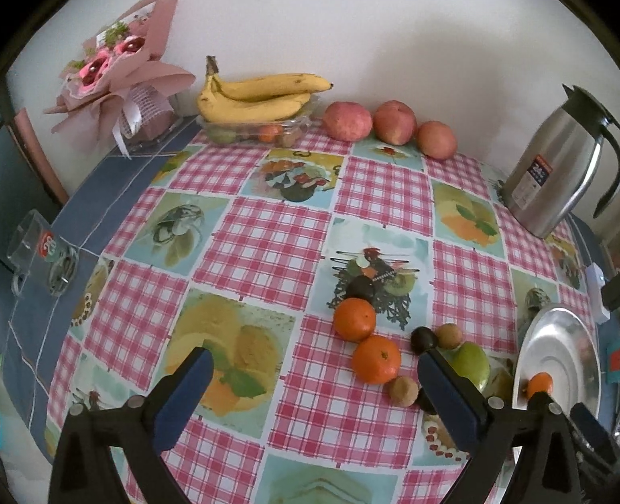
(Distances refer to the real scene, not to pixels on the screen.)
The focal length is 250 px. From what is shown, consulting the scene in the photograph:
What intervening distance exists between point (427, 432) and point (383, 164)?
13.28 inches

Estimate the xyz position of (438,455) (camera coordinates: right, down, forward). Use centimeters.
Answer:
(11.4, 17.5, 13.8)

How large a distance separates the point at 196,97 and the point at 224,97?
0.17 m

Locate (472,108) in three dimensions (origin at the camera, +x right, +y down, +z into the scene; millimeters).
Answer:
(287, -268, 315)

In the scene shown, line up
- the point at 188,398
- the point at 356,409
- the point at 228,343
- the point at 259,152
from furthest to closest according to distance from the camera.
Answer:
the point at 259,152, the point at 228,343, the point at 356,409, the point at 188,398

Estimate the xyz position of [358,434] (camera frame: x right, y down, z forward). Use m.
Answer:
(0.039, 0.146, 0.156)

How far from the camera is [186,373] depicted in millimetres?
75

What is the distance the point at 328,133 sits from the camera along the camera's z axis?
1.215 feet

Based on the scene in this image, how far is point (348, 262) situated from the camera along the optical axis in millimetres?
247

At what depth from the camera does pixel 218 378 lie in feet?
0.59

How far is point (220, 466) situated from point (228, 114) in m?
0.42

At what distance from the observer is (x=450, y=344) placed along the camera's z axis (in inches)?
7.12

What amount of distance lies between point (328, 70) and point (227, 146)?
0.22 meters

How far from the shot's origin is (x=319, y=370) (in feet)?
0.62

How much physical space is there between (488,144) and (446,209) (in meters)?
0.24

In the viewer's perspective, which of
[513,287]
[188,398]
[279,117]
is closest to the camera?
[188,398]

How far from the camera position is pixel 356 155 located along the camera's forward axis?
0.35m

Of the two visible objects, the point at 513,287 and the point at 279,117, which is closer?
the point at 513,287

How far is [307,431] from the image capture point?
158 millimetres

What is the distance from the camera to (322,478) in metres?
0.13

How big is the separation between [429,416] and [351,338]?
10.6 centimetres

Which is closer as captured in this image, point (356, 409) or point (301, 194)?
point (356, 409)

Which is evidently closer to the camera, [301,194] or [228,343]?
[228,343]
